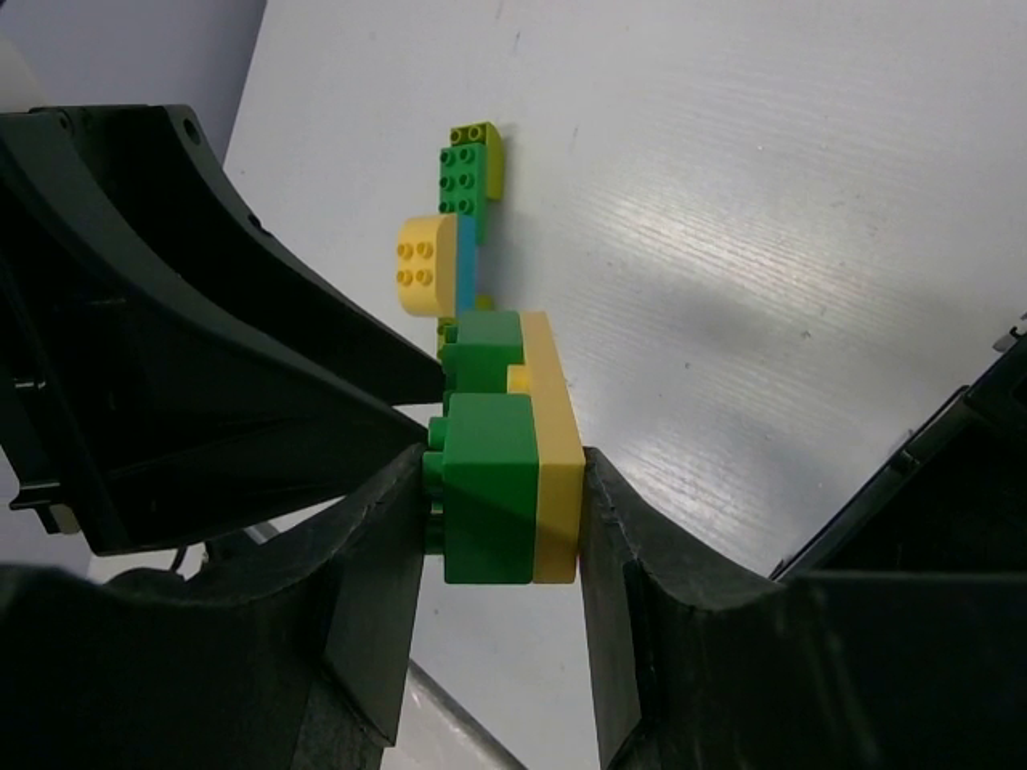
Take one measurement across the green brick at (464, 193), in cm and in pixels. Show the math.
Actual size ≈ 3.0 cm
Opposite edges: (440, 193), (485, 194)
Size in pixels = √((485 − 440)² + (194 − 193)²) = 45 px
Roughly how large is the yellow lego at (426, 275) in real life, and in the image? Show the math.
Actual size ≈ 5.9 cm
Opposite edges: (426, 217), (426, 315)
Size in pixels = 315 − 217 = 98 px
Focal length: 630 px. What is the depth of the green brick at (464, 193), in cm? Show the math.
Distance = focal length × actual size / size in pixels = 630 × 3.0 / 45 = 42.0 cm
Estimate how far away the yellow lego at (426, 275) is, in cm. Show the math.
Distance = focal length × actual size / size in pixels = 630 × 5.9 / 98 = 37.9 cm
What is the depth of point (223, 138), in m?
0.633
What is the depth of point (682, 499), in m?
0.354
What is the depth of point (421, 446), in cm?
14.2
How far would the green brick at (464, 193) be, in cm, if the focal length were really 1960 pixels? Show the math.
Distance = focal length × actual size / size in pixels = 1960 × 3.0 / 45 = 130.7 cm
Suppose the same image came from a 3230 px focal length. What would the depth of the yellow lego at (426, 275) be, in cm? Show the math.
Distance = focal length × actual size / size in pixels = 3230 × 5.9 / 98 = 194.5 cm
